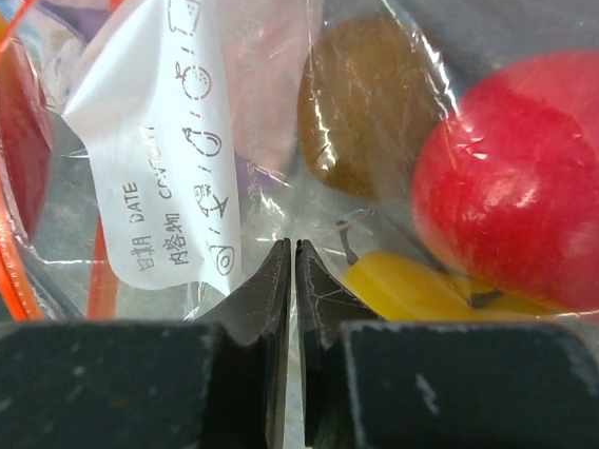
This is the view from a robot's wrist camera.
[request] Exchanging the red apple seen at [523, 189] with the white label seen at [148, 108], does the red apple seen at [523, 189] travel toward the image's right or left side?
[1] left [2] right
[reply] [1] left
[request] Suppose a toy car drives from the red apple seen at [523, 189] straight to the photo's left side. Does it have to cross the middle of the photo?
[1] yes [2] no
[reply] [1] yes
[request] If a waterline drawn on the image rose steadily from its bottom edge, which of the white label seen at [148, 108] or the red apple seen at [523, 189] would it reach last?
[1] the red apple [2] the white label
[reply] [2] the white label
[request] If the photo were rotated a quarter turn counterclockwise, would the white label seen at [148, 108] end up nearer the top or bottom?
[1] top [2] bottom
[reply] [2] bottom
